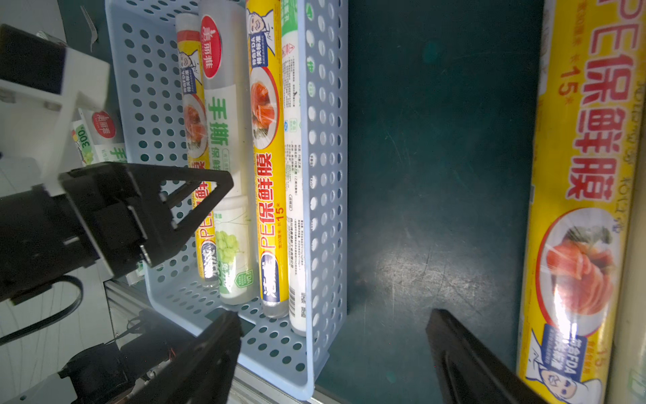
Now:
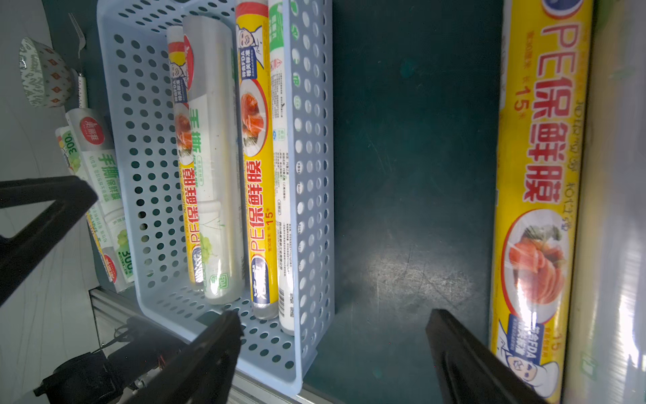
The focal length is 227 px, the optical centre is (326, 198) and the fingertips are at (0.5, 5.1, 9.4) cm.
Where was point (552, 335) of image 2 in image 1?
[596, 349]
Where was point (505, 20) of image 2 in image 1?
out of view
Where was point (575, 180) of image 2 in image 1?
[631, 175]
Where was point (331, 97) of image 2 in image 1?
[346, 86]
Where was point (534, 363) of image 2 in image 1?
[573, 379]
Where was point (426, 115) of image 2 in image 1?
[450, 104]
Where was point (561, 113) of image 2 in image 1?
[618, 97]
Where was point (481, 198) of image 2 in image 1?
[510, 195]
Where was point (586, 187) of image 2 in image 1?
[641, 183]
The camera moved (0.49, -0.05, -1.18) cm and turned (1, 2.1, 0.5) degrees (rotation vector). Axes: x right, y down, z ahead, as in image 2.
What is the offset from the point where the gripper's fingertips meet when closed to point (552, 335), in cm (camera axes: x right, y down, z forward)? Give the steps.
Same point in image 1: (596, 349)
Lens distortion: small
Corrected for the turn = (596, 349) rotated by (-1, -2.1, -0.5) degrees = (581, 346)
Disparity in x = 581 - 552 = 29 px
Pixels from centre = 581 - 326 = 255 px
Depth = (focal length * move right - pixels from centre * move ahead) / disparity = (227 * 0.49 - 255 * (-1.18)) / 29 = (111.23 - (-300.9)) / 29 = 412.13 / 29 = 14.2 cm
Right of the camera ~ 14.2 cm
Down from the camera ~ 8.0 cm
Offset = (right, down, depth) - fingertips = (14.2, 8.0, 14.2) - (0.5, 5.1, 9.4) = (13.7, 2.9, 4.8) cm
Between the fingers? no
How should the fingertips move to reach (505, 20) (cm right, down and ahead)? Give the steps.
Same point in image 1: out of view, so can't triangulate
Estimated depth ~ 13.9 cm
Right of the camera ~ 11.0 cm
Down from the camera ~ -10.2 cm
Offset = (right, down, depth) - fingertips = (11.0, -10.2, 13.9) - (0.5, 5.1, 9.4) = (10.5, -15.3, 4.5) cm
Between the fingers? no
